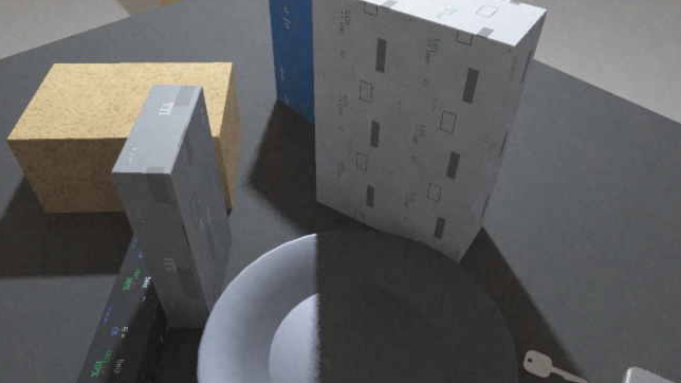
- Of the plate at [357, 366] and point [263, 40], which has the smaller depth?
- the plate at [357, 366]
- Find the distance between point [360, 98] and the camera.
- 44.9 cm
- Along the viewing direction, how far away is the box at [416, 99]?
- 41.7 cm
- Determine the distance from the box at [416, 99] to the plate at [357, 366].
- 21.6 cm
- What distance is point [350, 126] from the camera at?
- 47.3 cm
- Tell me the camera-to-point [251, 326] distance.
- 43.9 cm
